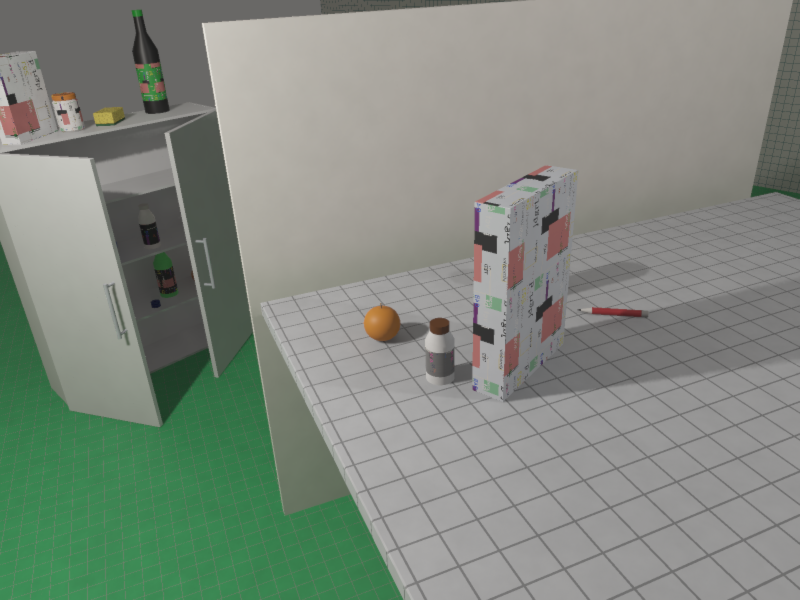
Which of the marker at (616,312) and the box at (521,277) is the camera farther from?
Options: the box | the marker
the marker
What's the depth of the bottle at (440,353) in this frame?
Options: 97.7 cm | 46.8 cm | 67.6 cm
97.7 cm
distance from camera to pixel (46,563)?
Options: 96.6 cm | 153.2 cm
153.2 cm
What is the distance between the box at (521,277) and the bottle at (440,353), measured point to point?
Options: 11.8 cm | 8.0 cm | 17.3 cm
17.3 cm
